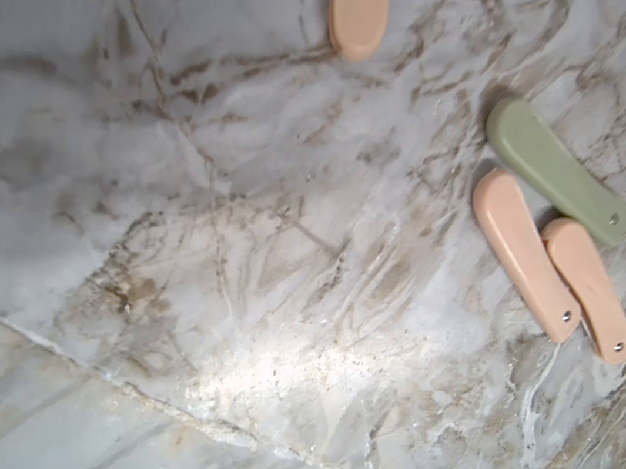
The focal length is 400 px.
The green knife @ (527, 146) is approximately 22 mm in width.
